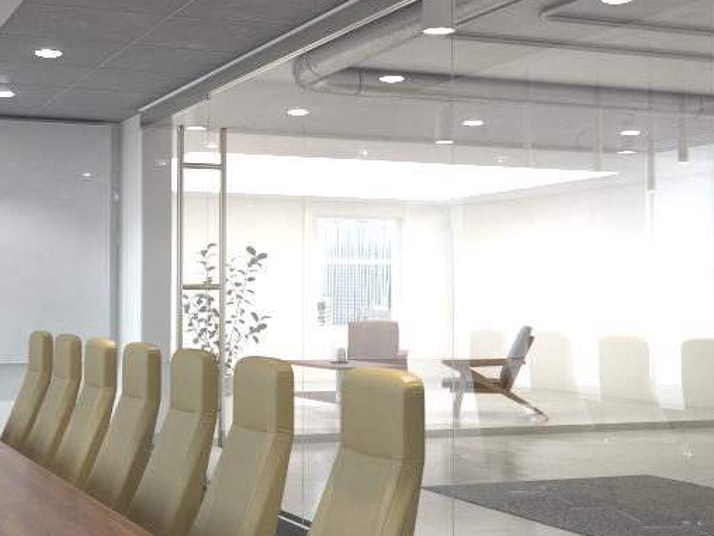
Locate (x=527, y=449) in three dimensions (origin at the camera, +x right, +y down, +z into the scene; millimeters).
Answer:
(814, 870, 6112)

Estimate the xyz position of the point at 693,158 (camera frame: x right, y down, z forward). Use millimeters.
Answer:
(1328, -437, 5101)

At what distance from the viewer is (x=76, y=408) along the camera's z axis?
22.4 feet

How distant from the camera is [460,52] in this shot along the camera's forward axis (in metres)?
6.72

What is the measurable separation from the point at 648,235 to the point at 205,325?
565 centimetres

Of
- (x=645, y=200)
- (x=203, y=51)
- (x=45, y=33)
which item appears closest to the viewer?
(x=645, y=200)

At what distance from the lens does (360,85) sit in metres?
7.80

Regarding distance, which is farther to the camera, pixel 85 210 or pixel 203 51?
pixel 85 210

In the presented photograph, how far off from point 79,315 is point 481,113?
7192 mm

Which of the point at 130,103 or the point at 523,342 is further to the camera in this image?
the point at 130,103

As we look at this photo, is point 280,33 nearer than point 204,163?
Yes

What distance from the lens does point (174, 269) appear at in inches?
440

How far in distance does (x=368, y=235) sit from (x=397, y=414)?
13.2 feet

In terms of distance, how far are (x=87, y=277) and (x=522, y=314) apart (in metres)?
7.47

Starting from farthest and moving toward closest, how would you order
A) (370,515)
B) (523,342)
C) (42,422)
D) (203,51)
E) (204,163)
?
(204,163) → (203,51) → (42,422) → (523,342) → (370,515)

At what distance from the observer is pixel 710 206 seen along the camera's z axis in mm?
5010

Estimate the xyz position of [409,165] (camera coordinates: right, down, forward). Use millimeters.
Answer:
(299, -590, 7212)

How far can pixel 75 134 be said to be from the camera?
1270cm

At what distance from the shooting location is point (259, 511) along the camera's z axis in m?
4.28

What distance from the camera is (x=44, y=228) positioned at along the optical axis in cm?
1253

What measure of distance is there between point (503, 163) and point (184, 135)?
17.1 ft

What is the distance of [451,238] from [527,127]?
0.88 m

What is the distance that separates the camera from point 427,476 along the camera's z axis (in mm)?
6977
